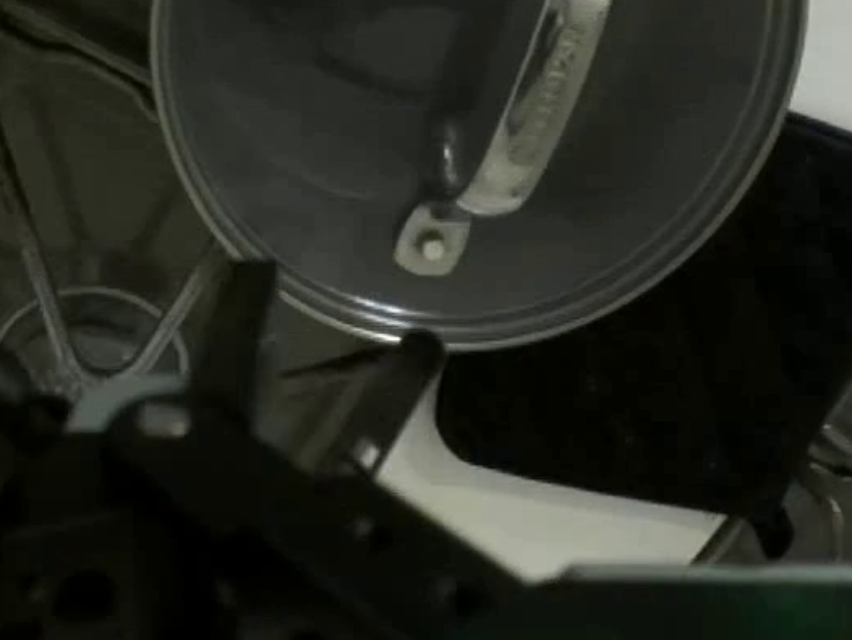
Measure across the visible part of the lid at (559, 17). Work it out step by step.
Real size ≈ 16.7 cm
Opposite edges: (154, 17), (802, 17)
Size in the image = 802 - 154 = 648 px
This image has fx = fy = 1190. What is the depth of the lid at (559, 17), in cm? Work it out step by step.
Distance from the camera = focal length · real size / size in the image = 1190 · 16.7 / 648 = 30.7 cm
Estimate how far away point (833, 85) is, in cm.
46.1
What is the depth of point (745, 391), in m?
0.490
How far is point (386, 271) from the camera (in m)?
0.317
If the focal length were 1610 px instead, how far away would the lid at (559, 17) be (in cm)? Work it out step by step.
Distance from the camera = focal length · real size / size in the image = 1610 · 16.7 / 648 = 41.5 cm
